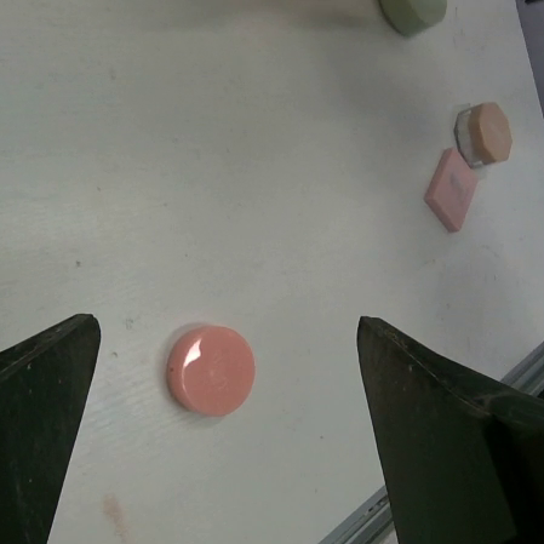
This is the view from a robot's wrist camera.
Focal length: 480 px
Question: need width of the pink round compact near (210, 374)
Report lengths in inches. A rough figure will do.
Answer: 2

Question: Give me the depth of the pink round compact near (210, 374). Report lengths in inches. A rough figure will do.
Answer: 11

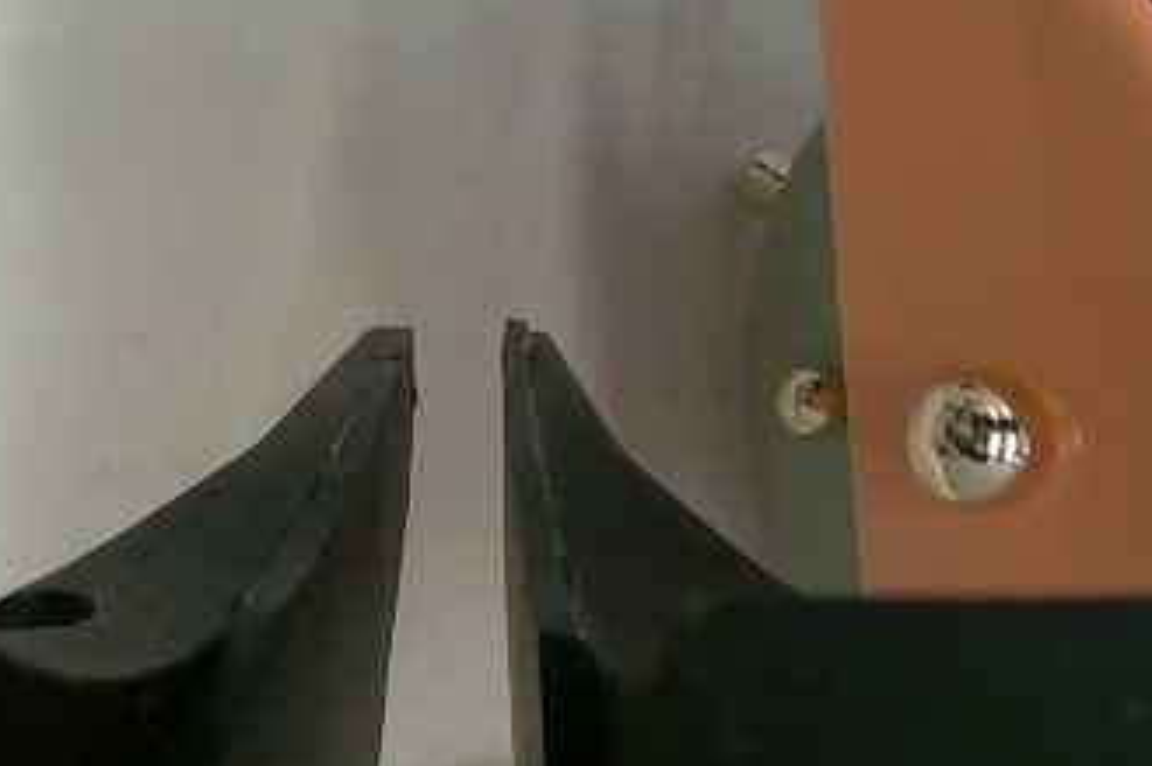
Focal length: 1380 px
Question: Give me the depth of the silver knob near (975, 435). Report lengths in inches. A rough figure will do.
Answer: 9

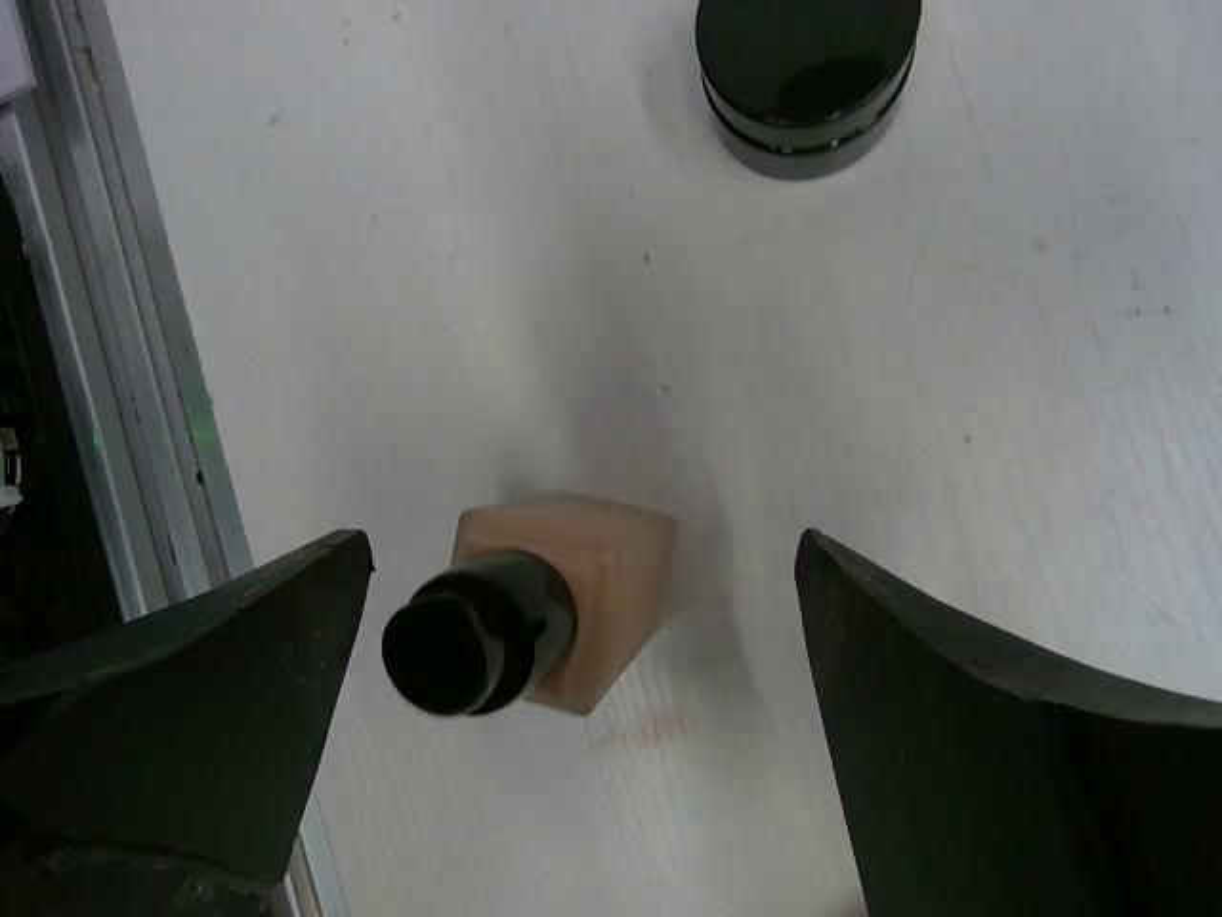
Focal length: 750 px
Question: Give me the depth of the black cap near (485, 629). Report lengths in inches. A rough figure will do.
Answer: 4

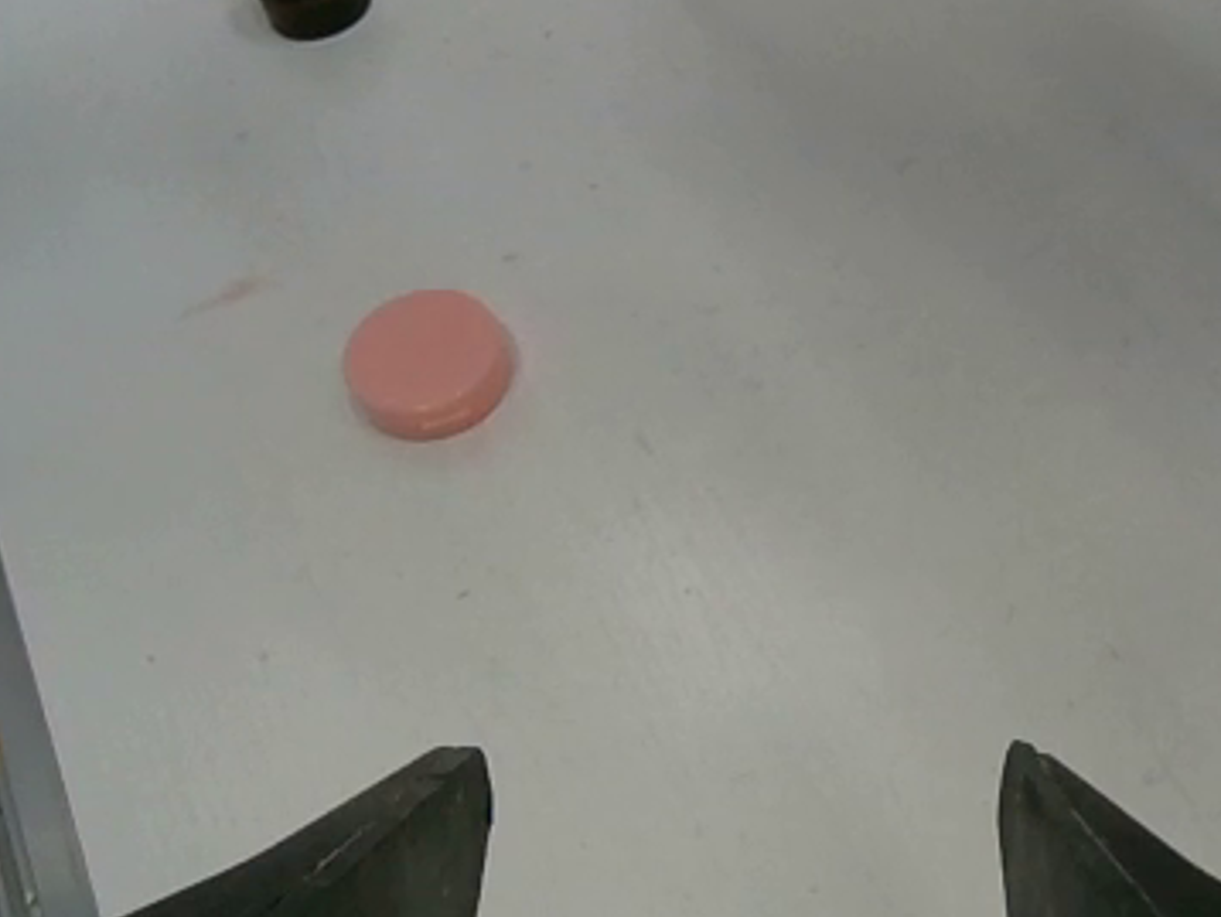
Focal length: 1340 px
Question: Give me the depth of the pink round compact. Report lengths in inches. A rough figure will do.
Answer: 18

